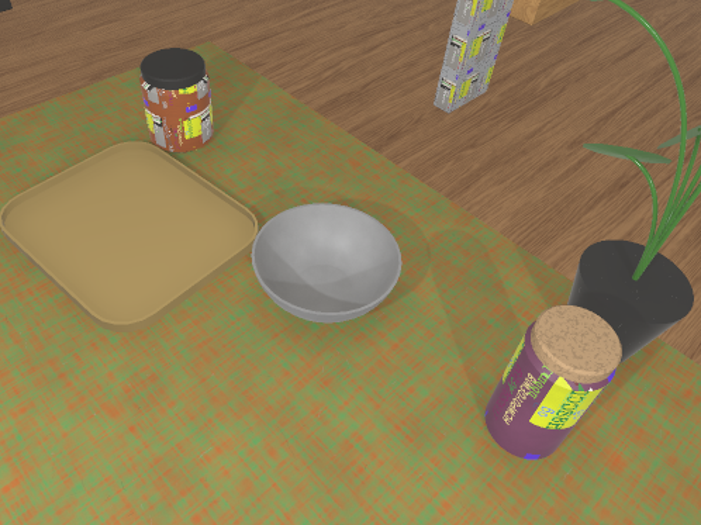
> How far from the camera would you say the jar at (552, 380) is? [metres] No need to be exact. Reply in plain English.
Around 0.46 metres.
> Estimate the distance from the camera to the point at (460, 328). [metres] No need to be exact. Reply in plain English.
It's roughly 0.65 metres from the lens.
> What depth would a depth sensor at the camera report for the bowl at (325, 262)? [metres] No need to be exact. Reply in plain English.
Roughly 0.68 metres.
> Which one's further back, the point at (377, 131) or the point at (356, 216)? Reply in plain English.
My answer is the point at (377, 131).
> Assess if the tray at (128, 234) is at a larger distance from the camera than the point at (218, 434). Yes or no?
Yes
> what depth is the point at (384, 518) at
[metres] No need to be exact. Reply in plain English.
The depth is 0.51 metres.
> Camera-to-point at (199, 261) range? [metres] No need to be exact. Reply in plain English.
Close to 0.67 metres.
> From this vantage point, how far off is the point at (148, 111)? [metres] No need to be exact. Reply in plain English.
Approximately 0.76 metres.
